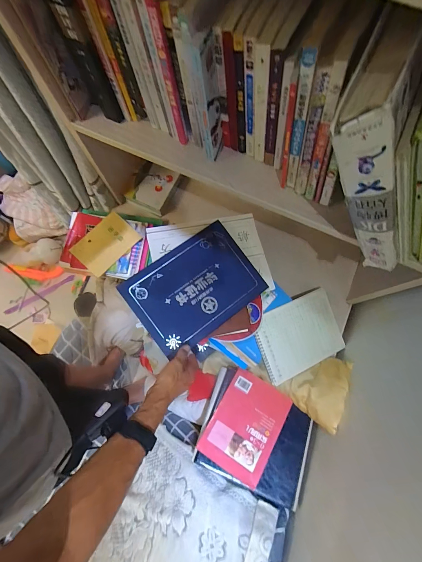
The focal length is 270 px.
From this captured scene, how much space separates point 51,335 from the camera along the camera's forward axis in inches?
63.48

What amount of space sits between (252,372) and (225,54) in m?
0.729

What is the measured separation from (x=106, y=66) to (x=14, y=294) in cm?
175.8

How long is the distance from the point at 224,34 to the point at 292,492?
919 millimetres

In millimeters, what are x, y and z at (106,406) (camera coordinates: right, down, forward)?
(-171, 206, 437)

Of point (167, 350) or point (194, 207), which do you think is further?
point (194, 207)

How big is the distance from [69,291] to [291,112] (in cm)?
173.8

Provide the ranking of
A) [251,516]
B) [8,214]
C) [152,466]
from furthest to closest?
[8,214] > [152,466] > [251,516]

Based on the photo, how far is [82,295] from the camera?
1756 mm

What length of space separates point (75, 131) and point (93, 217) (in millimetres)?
285

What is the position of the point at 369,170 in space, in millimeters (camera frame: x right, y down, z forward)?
(187, -131, 314)

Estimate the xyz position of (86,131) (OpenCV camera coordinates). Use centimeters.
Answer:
(-26.9, -32.4, 57.5)

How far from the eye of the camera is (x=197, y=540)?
2.026ft

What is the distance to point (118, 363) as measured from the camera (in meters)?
1.259

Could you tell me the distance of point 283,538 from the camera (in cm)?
61.9

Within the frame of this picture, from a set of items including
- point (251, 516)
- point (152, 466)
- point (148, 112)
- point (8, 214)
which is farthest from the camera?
point (8, 214)

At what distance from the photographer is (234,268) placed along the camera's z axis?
70.7 centimetres

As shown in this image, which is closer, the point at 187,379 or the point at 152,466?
the point at 187,379

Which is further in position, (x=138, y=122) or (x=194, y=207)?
(x=194, y=207)

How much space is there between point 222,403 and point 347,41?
0.776 metres

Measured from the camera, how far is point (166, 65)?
0.415 m

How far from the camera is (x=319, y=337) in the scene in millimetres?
773

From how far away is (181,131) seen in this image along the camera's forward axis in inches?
21.49
